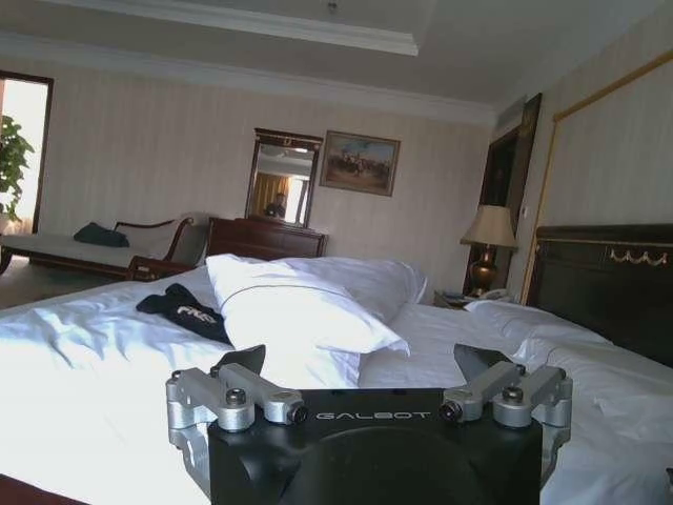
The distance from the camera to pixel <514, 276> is 307.6 centimeters.
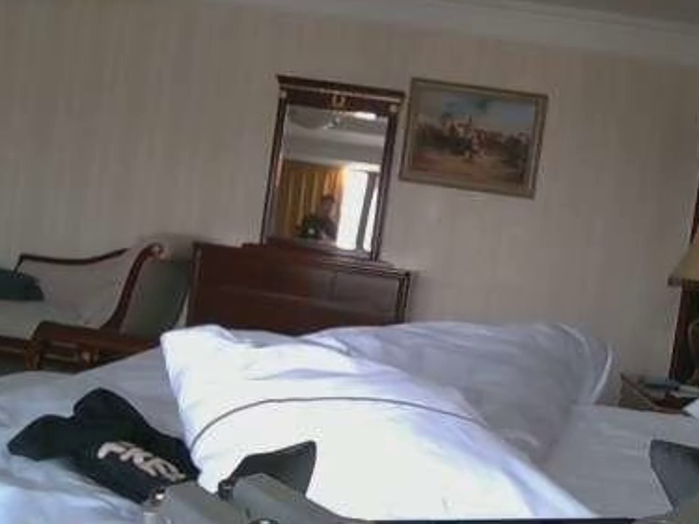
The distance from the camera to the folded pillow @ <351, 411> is 83.9 centimeters.
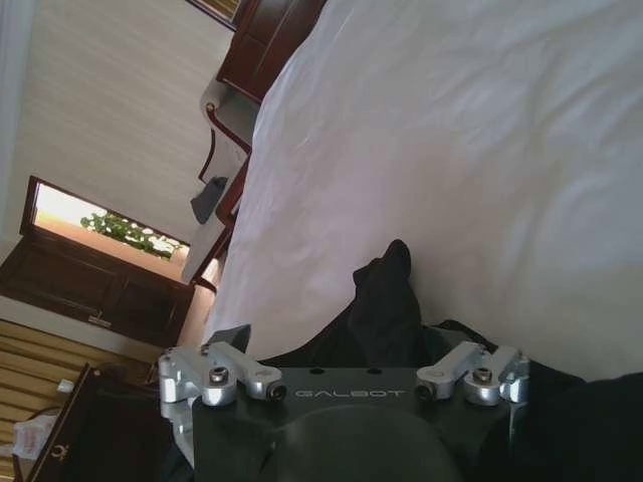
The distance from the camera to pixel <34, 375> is 385.4 centimeters.
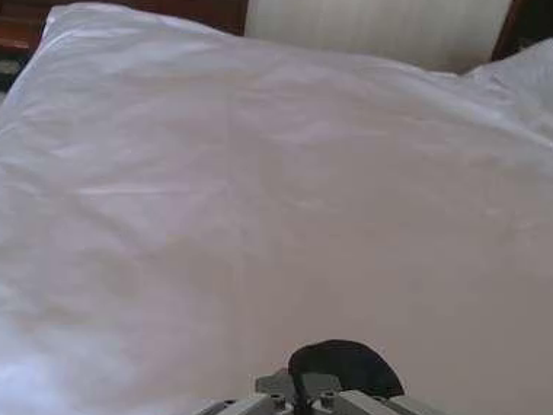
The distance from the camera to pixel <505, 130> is 107.6 centimeters.
